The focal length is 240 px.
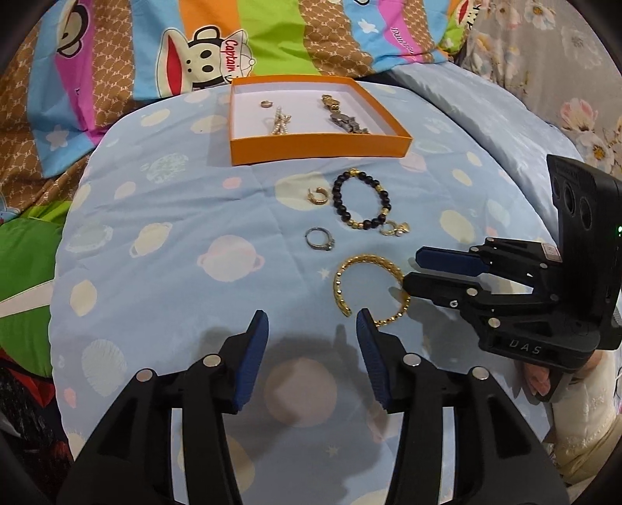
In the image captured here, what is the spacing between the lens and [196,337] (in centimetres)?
14.1

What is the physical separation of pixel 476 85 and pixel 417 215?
83.9 centimetres

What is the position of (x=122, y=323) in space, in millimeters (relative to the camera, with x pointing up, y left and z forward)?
(-54, 143, 134)

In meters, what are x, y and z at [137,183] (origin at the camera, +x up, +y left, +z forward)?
(0.075, 0.188, 0.201)

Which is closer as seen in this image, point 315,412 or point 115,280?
point 315,412

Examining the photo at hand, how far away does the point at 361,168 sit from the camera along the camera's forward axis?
0.241 metres

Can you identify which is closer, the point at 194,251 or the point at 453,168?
the point at 194,251

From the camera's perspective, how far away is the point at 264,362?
5.54 inches

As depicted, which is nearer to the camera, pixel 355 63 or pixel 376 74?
pixel 355 63

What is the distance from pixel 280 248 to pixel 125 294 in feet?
0.440

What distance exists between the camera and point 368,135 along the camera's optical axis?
0.749 ft

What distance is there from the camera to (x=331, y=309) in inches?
6.46

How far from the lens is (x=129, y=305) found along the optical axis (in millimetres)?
142

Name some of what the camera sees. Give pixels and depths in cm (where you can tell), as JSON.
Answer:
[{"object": "floral quilt", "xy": [544, 78]}, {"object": "gold hoop earring", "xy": [318, 195]}, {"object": "small ring", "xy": [266, 104]}, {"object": "watch", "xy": [342, 115], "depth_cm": 27.9}, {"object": "black bead bracelet", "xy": [362, 202]}, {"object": "orange box", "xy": [319, 146], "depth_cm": 22.9}]

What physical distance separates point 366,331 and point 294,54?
585 mm

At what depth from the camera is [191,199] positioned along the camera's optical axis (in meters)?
0.197

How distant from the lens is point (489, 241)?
155 millimetres

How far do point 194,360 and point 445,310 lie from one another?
19.3 cm
